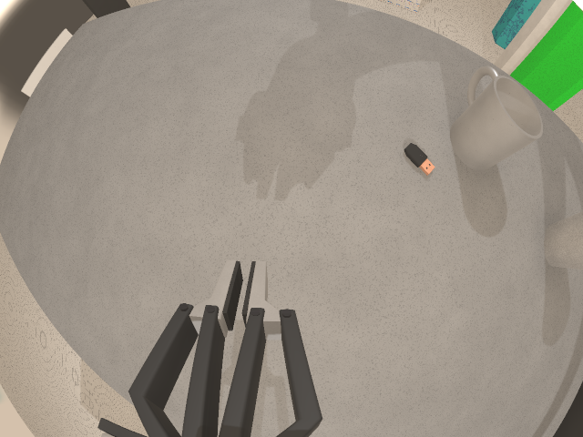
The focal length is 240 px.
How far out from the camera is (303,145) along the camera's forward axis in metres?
0.221

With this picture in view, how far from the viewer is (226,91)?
24.0 cm

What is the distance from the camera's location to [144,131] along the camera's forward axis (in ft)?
0.794

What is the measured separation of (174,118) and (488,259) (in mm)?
384

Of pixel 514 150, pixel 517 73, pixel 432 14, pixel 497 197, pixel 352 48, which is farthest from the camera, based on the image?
pixel 432 14

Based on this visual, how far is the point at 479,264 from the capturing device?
0.188 meters

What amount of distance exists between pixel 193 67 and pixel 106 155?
16.5 cm

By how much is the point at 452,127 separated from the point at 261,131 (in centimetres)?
20.9

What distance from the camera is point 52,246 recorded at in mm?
231

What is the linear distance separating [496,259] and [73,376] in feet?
7.608

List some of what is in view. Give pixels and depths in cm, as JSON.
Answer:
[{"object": "plug", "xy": [418, 158], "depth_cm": 20.2}]

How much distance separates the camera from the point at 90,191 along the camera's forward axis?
237 mm

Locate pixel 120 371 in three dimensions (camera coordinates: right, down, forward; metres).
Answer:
(-0.209, 0.188, 0.195)

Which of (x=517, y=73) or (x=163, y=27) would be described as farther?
(x=517, y=73)

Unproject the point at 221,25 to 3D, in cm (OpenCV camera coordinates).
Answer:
(-10.6, -29.4, 26.7)

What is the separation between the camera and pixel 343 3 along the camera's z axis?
26.0 cm

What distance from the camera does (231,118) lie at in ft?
0.763

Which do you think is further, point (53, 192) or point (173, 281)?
point (53, 192)
